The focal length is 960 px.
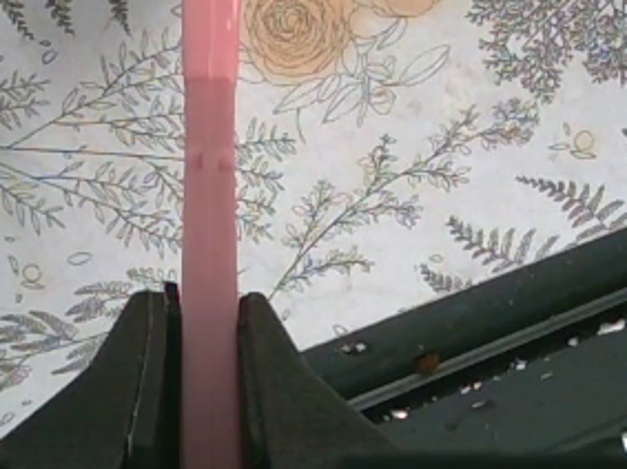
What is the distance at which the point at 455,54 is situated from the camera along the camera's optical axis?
0.331m

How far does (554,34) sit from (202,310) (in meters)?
0.250

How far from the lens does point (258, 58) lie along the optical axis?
313 mm

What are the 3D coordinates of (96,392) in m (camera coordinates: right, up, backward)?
(-0.023, -0.016, -0.097)

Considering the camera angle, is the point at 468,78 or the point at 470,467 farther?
the point at 468,78

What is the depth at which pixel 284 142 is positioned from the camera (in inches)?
12.76

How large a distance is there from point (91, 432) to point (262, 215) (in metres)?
0.244

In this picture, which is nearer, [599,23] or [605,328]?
[599,23]

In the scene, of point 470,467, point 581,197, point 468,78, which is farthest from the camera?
point 581,197

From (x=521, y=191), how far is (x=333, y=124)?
7.6 centimetres

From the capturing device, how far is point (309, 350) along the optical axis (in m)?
0.352

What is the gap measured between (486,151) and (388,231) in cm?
4.5

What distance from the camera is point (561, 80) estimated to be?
13.54 inches

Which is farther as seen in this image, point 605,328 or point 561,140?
point 605,328

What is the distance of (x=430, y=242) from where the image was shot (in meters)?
0.349

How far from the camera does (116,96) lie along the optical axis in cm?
30.4

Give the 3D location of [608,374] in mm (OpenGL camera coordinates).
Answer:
(113, -54, -384)

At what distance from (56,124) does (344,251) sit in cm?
11.0

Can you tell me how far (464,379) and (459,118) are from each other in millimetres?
101

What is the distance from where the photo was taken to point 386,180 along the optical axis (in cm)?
33.8

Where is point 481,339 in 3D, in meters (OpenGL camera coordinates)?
(0.062, -0.039, -0.370)

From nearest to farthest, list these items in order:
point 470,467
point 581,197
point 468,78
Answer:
1. point 470,467
2. point 468,78
3. point 581,197

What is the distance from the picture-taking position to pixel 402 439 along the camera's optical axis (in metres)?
0.369
